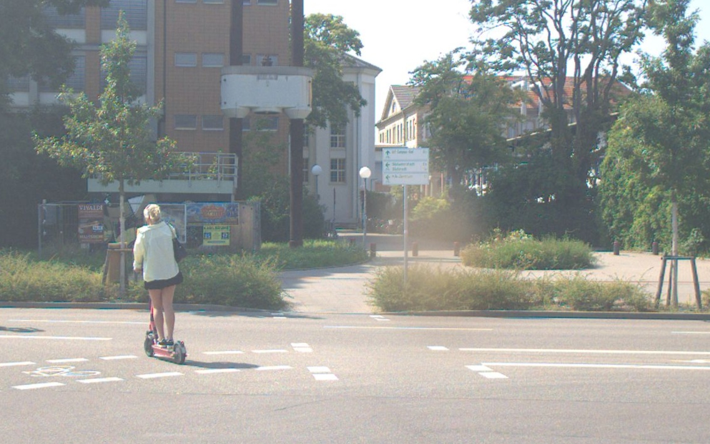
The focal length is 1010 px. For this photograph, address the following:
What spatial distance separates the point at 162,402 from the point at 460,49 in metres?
46.5

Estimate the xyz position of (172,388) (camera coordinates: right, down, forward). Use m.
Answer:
(-1.88, 1.63, 10.31)

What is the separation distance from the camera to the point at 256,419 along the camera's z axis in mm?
8410

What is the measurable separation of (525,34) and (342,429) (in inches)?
1936

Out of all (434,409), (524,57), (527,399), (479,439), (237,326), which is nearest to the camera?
(479,439)

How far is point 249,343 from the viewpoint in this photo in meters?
15.0

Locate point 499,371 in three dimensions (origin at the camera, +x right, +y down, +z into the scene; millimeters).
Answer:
(1686, 1666, 11836)

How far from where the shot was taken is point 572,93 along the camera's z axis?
51.9 metres

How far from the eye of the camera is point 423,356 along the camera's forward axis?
44.1 feet

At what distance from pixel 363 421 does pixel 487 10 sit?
155 feet

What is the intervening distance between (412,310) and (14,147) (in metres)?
18.5

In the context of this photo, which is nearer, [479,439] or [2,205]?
[479,439]

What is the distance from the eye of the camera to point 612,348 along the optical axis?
14.6 meters

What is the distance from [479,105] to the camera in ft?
191

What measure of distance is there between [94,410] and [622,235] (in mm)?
38242

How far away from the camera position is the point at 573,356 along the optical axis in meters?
13.7

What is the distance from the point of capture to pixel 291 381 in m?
10.9

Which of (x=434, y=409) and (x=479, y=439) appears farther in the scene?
(x=434, y=409)

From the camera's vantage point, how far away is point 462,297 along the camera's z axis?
21863 mm

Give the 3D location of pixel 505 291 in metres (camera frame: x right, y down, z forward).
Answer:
(3.17, 1.39, 21.40)

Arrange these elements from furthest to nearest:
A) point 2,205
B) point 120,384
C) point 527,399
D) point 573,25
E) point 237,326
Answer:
1. point 573,25
2. point 2,205
3. point 237,326
4. point 120,384
5. point 527,399

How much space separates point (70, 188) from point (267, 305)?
21.0 metres

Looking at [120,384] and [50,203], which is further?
[50,203]
